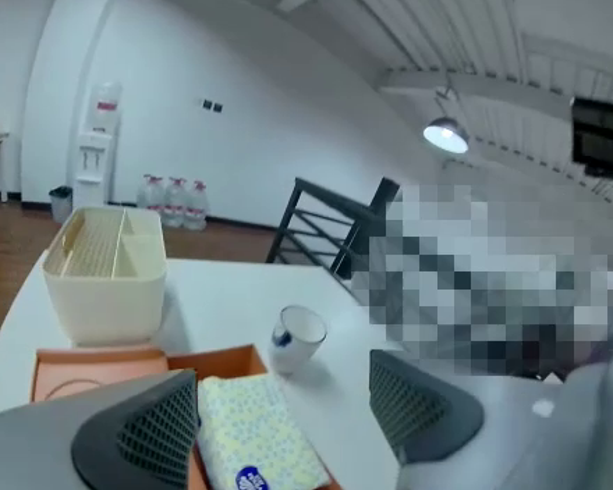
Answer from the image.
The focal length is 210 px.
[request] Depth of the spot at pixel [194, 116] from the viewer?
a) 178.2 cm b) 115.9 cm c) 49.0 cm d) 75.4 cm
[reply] a
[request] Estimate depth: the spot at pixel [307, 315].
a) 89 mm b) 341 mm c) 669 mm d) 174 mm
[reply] b
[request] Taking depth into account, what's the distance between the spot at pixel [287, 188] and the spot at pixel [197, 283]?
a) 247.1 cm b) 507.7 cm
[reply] a
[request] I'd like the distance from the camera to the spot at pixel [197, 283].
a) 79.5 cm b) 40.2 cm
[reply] b
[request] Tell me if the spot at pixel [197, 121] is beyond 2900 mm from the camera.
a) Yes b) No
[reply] b
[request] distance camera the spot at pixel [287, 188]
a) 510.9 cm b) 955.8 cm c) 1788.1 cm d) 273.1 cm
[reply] d
